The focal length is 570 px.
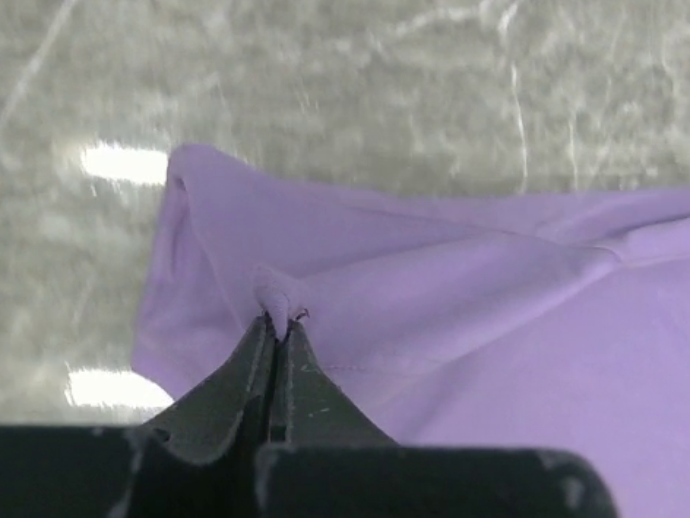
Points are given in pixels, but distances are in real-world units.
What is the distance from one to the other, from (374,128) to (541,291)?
140 millimetres

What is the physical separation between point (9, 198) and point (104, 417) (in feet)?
0.430

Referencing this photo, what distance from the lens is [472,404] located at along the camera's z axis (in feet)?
1.179

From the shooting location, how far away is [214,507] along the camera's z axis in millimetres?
48

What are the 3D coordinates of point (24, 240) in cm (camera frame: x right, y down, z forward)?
(-17.2, -1.0, 29.4)

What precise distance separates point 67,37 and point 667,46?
35.7cm

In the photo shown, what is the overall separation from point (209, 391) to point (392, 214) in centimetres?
25.0

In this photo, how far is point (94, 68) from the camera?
0.294 meters

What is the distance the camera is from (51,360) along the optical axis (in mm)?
304

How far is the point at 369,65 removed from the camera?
32.8cm

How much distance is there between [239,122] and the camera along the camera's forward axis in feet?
1.032

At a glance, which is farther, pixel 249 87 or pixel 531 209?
pixel 531 209

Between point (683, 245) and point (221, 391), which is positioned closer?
point (221, 391)

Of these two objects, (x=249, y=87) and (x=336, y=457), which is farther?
(x=249, y=87)

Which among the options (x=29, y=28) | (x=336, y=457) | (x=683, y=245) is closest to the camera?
(x=336, y=457)

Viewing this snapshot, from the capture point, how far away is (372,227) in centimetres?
33.0

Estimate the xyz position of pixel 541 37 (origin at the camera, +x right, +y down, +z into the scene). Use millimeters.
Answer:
(118, -133, 352)

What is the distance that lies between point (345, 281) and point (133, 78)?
0.159m

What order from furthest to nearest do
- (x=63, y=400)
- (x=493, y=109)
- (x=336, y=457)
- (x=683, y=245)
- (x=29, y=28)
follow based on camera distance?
1. (x=683, y=245)
2. (x=493, y=109)
3. (x=63, y=400)
4. (x=29, y=28)
5. (x=336, y=457)

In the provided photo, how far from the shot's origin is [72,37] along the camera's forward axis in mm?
290

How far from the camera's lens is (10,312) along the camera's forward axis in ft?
0.972

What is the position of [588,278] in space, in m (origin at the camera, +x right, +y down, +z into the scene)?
(0.148, 0.012, 0.360)

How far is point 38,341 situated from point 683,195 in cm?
39.9
